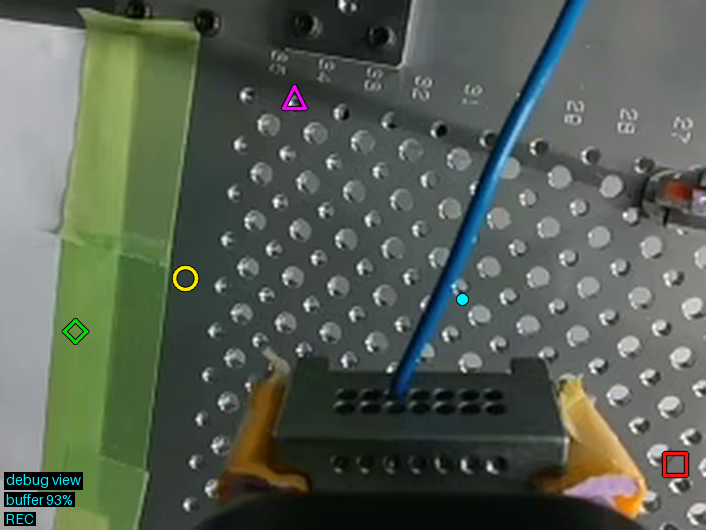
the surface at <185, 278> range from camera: 350 millimeters
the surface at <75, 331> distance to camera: 365 millimeters
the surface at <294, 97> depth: 331 millimeters
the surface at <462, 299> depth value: 322 millimeters
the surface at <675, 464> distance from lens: 309 millimeters
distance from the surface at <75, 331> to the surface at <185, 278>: 58 millimeters
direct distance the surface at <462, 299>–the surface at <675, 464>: 107 millimeters
